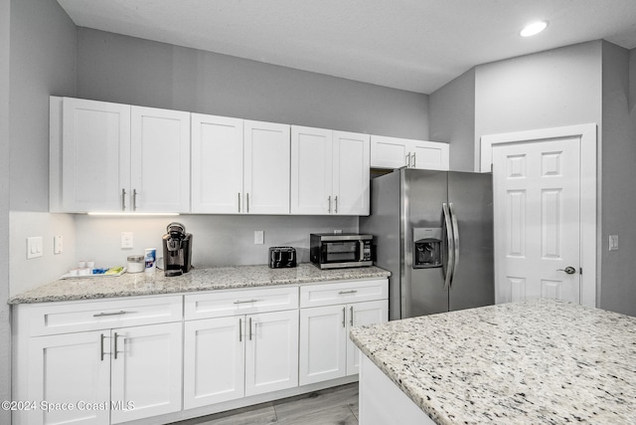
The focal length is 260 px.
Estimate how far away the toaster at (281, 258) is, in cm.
247.7
